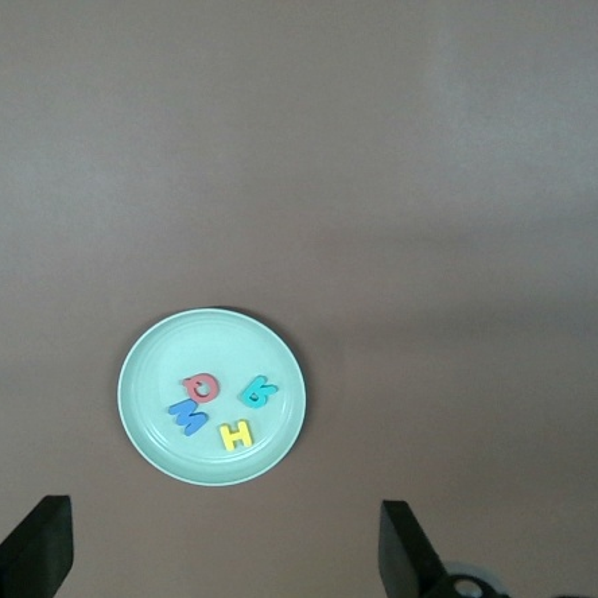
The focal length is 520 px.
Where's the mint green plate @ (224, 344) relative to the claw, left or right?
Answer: left
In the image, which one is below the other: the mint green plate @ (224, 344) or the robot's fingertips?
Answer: the robot's fingertips
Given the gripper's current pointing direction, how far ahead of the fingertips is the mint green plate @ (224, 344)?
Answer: about 40.0 centimetres
